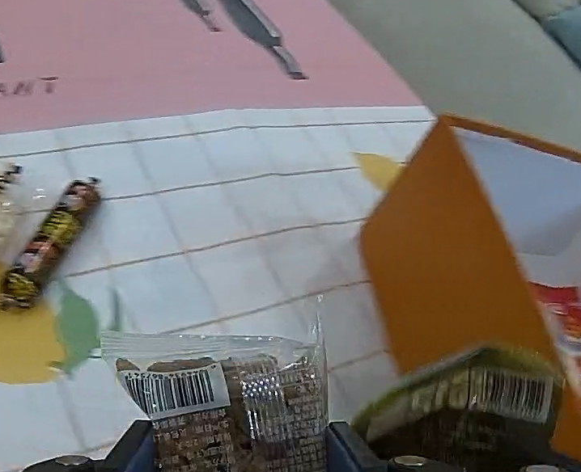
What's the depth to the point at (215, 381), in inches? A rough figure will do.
Approximately 5 inches
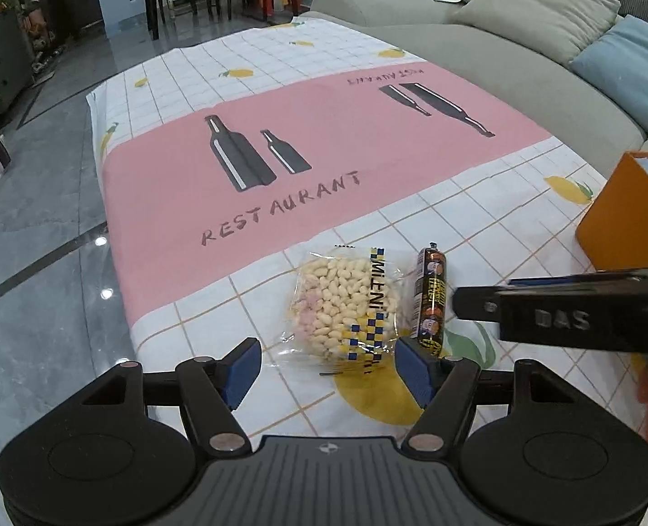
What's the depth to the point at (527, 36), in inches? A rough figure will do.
Approximately 26 inches
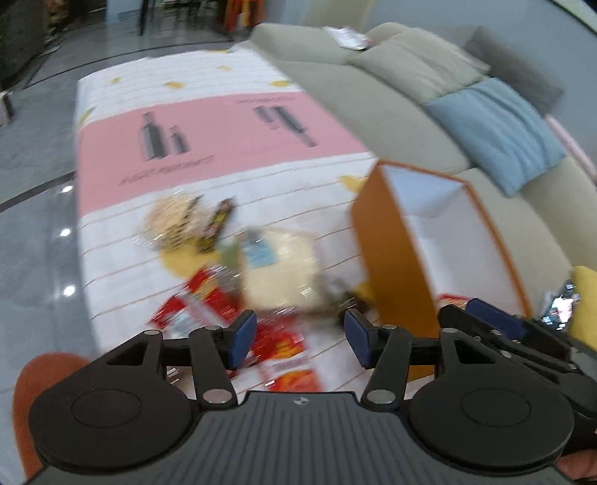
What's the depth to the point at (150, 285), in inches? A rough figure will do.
Approximately 12 inches
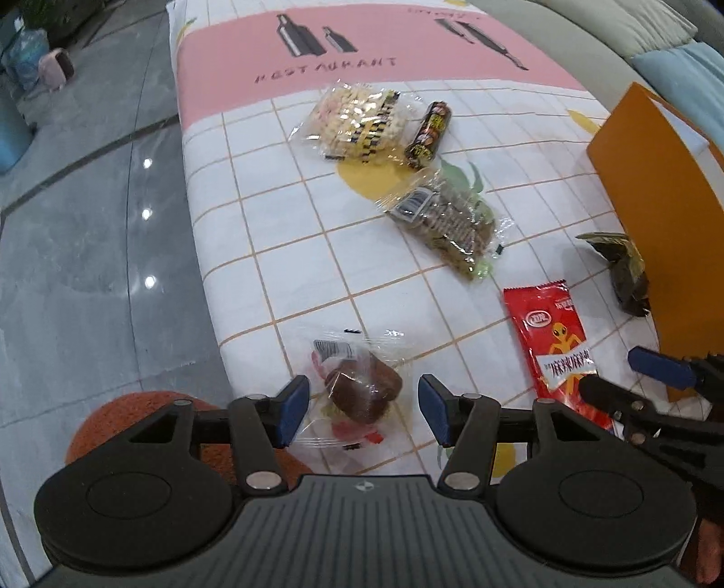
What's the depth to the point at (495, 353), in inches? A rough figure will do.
Approximately 8 inches
